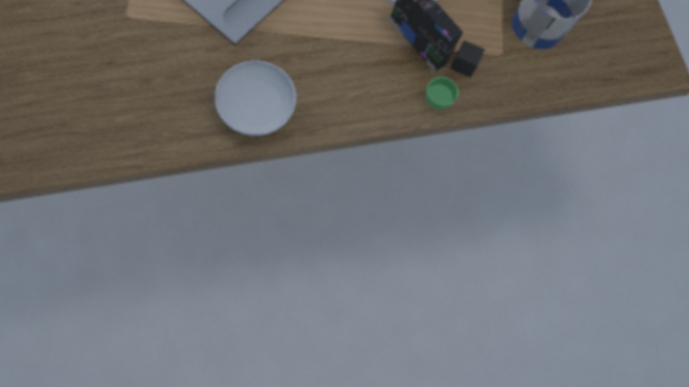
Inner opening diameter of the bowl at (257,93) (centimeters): 11.1
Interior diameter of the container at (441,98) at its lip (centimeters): 4.2
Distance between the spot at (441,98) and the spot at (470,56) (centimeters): 7.2
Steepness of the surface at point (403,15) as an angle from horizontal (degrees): 90
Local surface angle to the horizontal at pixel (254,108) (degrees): 0
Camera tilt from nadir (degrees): 19
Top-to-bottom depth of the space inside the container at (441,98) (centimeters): 1.9
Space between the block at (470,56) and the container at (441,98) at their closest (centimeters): 2.9
